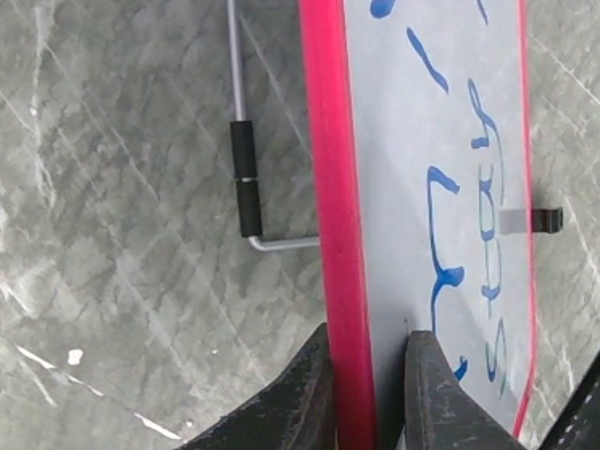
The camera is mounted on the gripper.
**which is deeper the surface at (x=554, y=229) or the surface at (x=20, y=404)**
The surface at (x=554, y=229).

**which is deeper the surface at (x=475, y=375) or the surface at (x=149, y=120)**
The surface at (x=149, y=120).

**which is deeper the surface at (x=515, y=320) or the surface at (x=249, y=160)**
The surface at (x=249, y=160).

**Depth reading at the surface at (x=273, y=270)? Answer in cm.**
~34.5 centimetres.

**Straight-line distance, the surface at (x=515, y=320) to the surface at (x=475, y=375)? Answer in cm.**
~8.5 centimetres.

